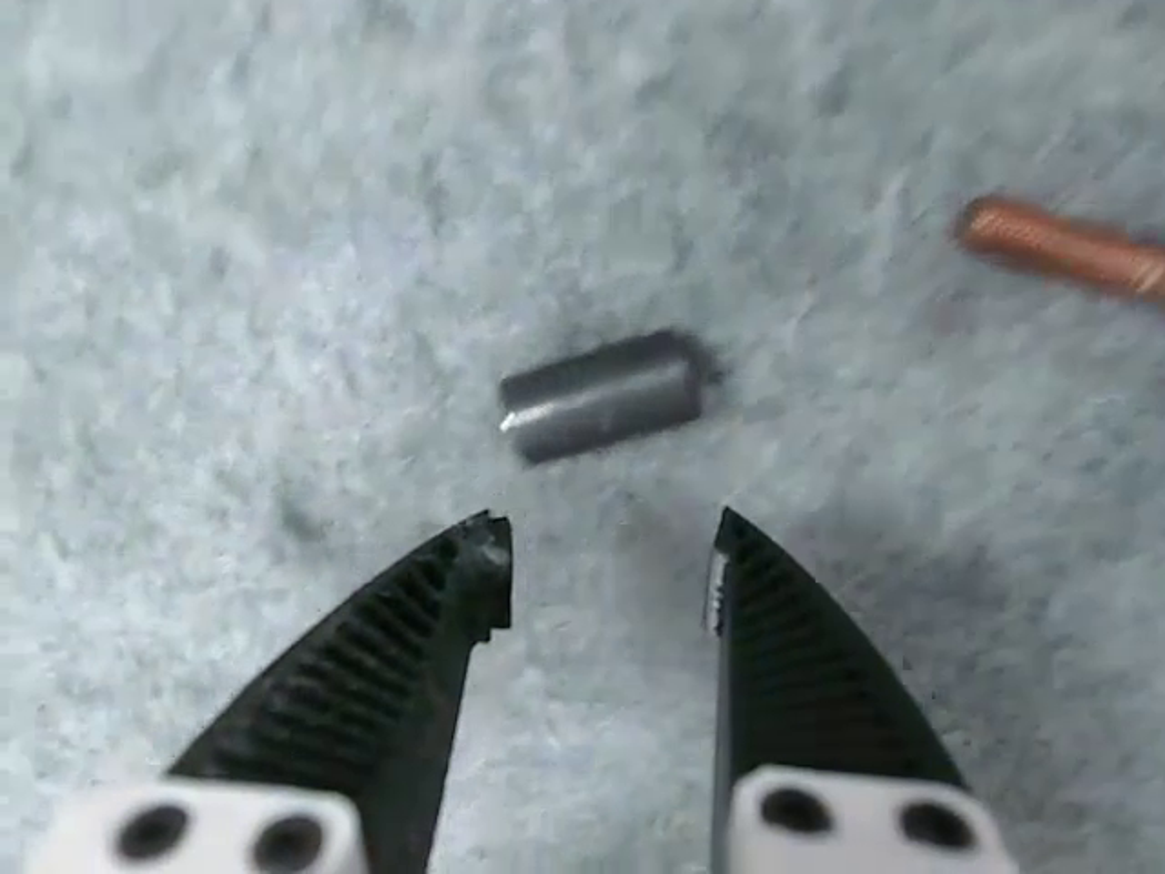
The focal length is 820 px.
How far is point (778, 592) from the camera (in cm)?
11.1
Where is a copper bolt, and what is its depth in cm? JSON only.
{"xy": [1065, 246], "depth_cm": 13.8}
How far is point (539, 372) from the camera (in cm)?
15.8
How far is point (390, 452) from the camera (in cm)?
16.6
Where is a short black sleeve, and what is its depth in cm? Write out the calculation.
Pixel: (601, 394)
Edges: (498, 426), (717, 362)
Size in the image = sqrt((717 - 498)**2 + (426 - 362)**2) = 228 px
Actual size ~ 4.4 cm
Depth = focal length * actual size / size in the image = 820 * 4.4 / 228 = 15.8 cm
